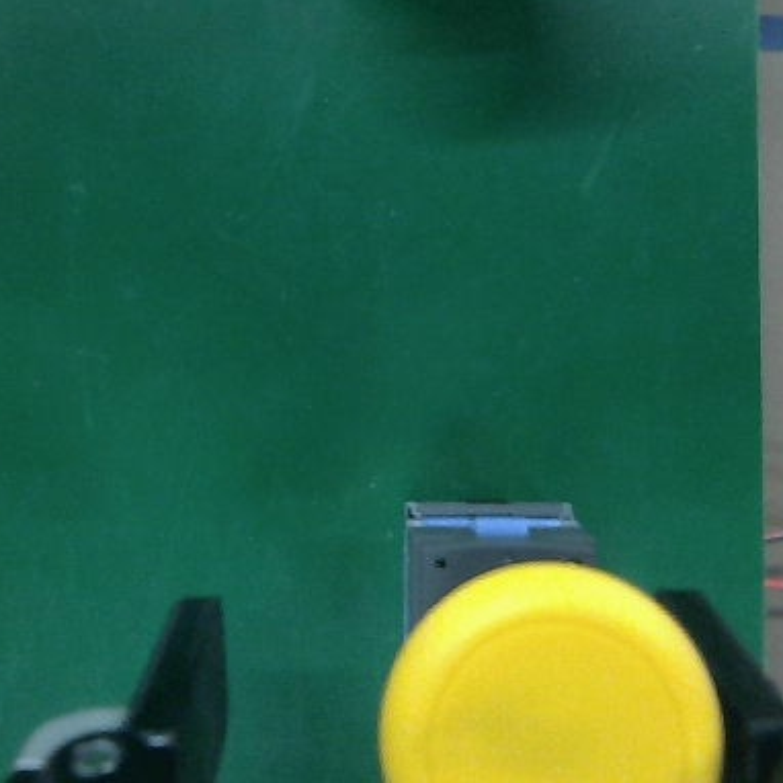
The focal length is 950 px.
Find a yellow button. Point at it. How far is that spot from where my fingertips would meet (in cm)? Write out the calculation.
Where the fingertips would meet: at (435, 634), depth ≈ 16.0 cm
Yellow button: at (546, 675), depth ≈ 11.6 cm
Forward = object depth - fingertip depth = 11.6 - 16.0 = -4.4 cm
Right of the fingertips ≈ 1.0 cm
Down from the fingertips ≈ -1.1 cm
Total distance = sqrt(forward^2 + right^2 + down^2) = sqrt((-4.4)^2 + 1.0^2 + (-1.1)^2) = 4.6 cm
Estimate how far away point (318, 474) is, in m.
0.176
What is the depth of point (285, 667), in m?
0.174
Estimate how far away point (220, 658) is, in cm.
13.8
